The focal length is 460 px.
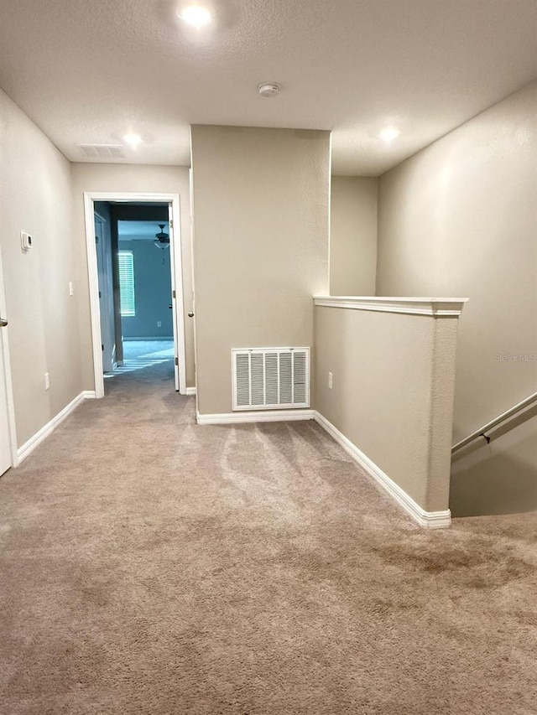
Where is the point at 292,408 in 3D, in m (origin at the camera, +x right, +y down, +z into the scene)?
(0.20, 0.43, 3.79)

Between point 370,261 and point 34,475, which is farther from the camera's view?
point 370,261

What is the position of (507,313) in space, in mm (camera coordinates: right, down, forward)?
(1569, -287, 2994)

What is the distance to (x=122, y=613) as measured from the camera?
1.51m

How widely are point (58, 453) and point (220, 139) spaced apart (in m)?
2.55

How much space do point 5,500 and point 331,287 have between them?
3836 mm

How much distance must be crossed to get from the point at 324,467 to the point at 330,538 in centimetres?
81

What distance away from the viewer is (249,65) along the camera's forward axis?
250 centimetres

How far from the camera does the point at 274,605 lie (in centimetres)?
154

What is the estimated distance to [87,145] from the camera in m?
3.84

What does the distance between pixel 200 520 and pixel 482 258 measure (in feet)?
8.51

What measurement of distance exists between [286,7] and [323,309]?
1.93 m

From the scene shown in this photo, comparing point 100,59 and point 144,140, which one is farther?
point 144,140

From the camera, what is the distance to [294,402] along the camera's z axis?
12.4 ft

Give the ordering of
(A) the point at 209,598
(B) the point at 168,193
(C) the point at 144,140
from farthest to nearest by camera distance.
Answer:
(B) the point at 168,193 → (C) the point at 144,140 → (A) the point at 209,598

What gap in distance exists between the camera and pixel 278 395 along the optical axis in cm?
375

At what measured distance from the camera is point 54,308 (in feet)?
12.3

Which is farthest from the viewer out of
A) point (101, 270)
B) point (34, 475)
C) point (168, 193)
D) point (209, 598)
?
point (101, 270)

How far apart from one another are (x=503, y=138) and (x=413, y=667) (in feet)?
10.0

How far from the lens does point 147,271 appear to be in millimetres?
10328

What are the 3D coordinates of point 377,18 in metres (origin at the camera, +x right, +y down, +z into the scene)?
(0.50, -1.55, 2.08)

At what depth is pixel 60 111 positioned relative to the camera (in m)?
3.10

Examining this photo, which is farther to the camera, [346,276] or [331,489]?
[346,276]
